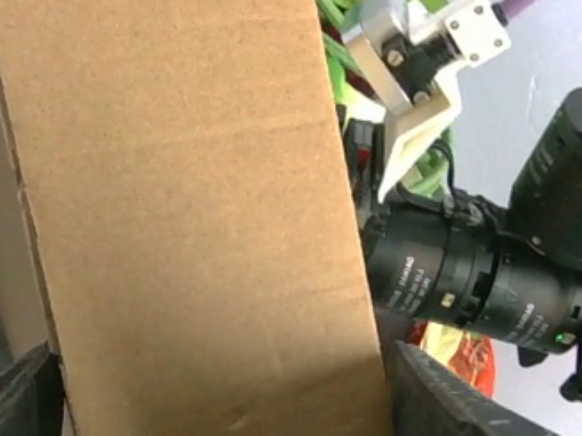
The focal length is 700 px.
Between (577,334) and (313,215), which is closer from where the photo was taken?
(313,215)

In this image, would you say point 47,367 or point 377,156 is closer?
point 47,367

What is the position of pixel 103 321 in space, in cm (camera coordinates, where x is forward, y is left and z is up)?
(11.6, 3.2, -1.8)

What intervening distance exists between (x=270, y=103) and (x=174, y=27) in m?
0.02

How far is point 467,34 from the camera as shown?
260mm

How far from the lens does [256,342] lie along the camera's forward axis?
12.6cm

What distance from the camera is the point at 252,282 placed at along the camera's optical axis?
5.00 inches

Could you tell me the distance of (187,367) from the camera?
0.397ft

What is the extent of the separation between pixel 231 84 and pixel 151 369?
0.05 m

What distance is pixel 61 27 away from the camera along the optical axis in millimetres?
116

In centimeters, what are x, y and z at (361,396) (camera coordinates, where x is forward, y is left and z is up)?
(13.3, -1.3, -3.4)

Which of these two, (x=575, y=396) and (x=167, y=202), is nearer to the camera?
(x=167, y=202)

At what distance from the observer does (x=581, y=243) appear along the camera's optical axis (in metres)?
0.29

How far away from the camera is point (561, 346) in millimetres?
322

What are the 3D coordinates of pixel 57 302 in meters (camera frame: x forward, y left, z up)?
(0.114, 0.039, -0.014)

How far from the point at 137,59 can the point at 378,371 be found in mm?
73

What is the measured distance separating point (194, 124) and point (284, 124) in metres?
0.02

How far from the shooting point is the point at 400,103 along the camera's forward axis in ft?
0.91

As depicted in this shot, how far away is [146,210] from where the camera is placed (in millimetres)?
120

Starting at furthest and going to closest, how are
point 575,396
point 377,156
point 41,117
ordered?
point 575,396
point 377,156
point 41,117

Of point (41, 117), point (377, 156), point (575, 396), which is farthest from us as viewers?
point (575, 396)

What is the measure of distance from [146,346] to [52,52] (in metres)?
0.05
